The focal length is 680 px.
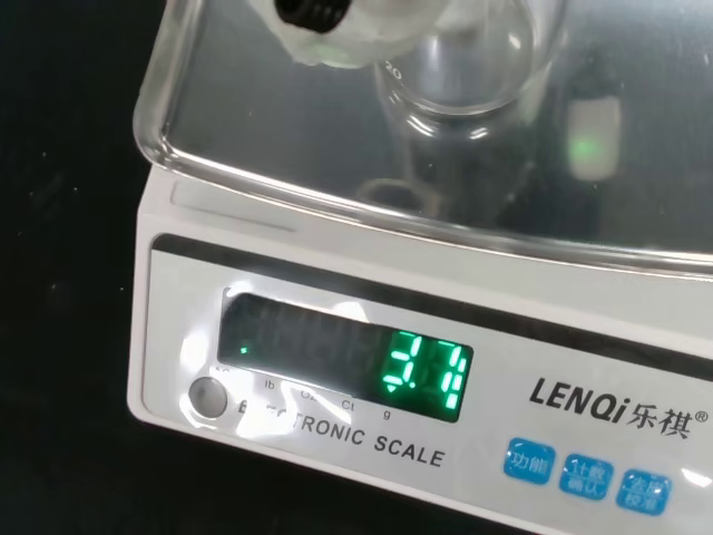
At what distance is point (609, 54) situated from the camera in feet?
0.584

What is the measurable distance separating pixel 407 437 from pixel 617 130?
0.344 ft

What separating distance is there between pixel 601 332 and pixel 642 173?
4.3 centimetres

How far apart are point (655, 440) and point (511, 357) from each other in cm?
4.5

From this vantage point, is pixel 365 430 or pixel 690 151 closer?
pixel 690 151

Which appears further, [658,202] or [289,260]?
[289,260]

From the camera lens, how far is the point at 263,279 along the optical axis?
7.94 inches

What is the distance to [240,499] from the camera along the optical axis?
0.236 meters

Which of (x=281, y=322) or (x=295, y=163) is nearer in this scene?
(x=295, y=163)

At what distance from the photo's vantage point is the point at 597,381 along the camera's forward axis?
187 millimetres

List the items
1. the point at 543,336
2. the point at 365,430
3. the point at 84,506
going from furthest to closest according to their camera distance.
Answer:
the point at 84,506 > the point at 365,430 > the point at 543,336

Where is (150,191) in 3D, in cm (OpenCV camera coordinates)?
(-6.2, -2.3, 20.3)

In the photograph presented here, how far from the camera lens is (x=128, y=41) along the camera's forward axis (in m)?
0.279

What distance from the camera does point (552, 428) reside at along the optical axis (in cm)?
19.4

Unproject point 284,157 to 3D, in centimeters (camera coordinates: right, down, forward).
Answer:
(-2.0, -3.0, 18.1)

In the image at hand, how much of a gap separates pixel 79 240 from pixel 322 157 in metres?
0.131

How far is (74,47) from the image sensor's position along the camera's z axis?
28.2cm

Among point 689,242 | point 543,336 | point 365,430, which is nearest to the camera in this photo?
point 689,242

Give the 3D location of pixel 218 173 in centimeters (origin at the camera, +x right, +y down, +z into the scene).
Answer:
(-3.7, -2.5, 18.1)

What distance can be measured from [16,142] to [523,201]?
21.1 cm

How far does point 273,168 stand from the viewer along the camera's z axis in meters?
0.180

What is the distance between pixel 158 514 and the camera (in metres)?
0.239
